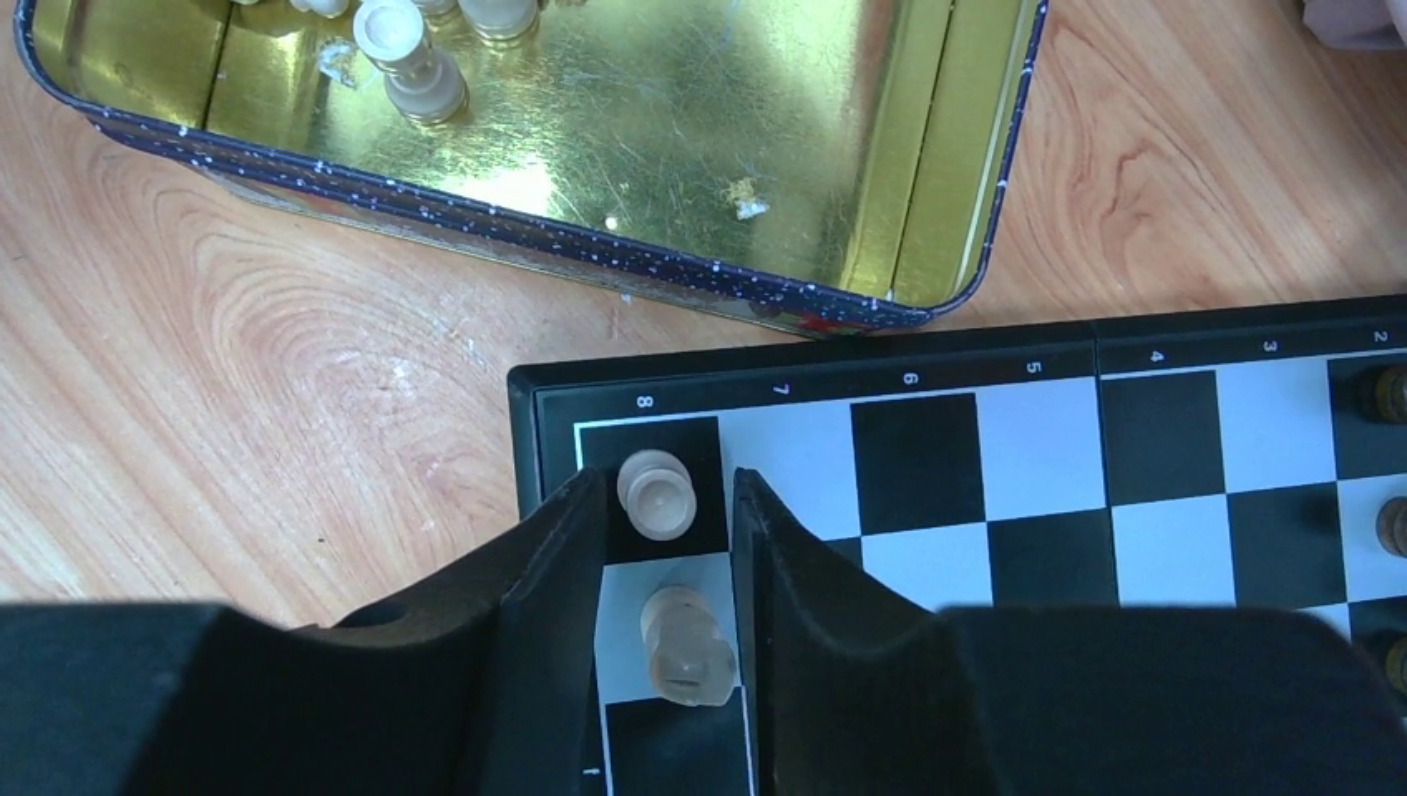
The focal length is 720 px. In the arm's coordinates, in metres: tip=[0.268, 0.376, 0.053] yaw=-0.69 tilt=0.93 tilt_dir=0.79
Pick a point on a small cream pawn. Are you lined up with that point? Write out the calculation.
Small cream pawn: pixel (652, 485)
Where the gripper would land if lowered vertically: (666, 485)
Error right in the image: about -0.003 m
Error up in the image: about 0.000 m
Image right, in the arm's axes = (cos(yaw), sin(yaw)) = (cos(-0.69), sin(-0.69)) = (0.771, -0.637)
Image up, in the arm's axes = (-sin(yaw), cos(yaw)) = (0.637, 0.771)
Move = error right * image right + error up * image up = -0.003 * (0.771, -0.637) + 0.000 * (0.637, 0.771) = (-0.002, 0.002) m
New position = tip + move = (0.268, 0.376) + (-0.002, 0.002) = (0.266, 0.378) m
Distance to move = sqrt((-0.002)^2 + 0.002^2) = 0.003 m
Lined up (within 0.02 m)? 0.003 < 0.02, so yes
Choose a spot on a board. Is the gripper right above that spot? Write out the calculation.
Board: pixel (1150, 460)
Where the gripper would land if lowered vertically: (666, 485)
Error right in the image: about 0.122 m
Error up in the image: about 0.005 m
Image right, in the arm's axes = (cos(yaw), sin(yaw)) = (cos(-0.69), sin(-0.69)) = (0.771, -0.637)
Image up, in the arm's axes = (-sin(yaw), cos(yaw)) = (0.637, 0.771)
Move = error right * image right + error up * image up = 0.122 * (0.771, -0.637) + 0.005 * (0.637, 0.771) = (0.097, -0.074) m
New position = tip + move = (0.268, 0.376) + (0.097, -0.074) = (0.365, 0.302) m
Distance to move = sqrt(0.097^2 + (-0.074)^2) = 0.122 m
Lined up (within 0.02 m)? 0.122 >= 0.02, so no
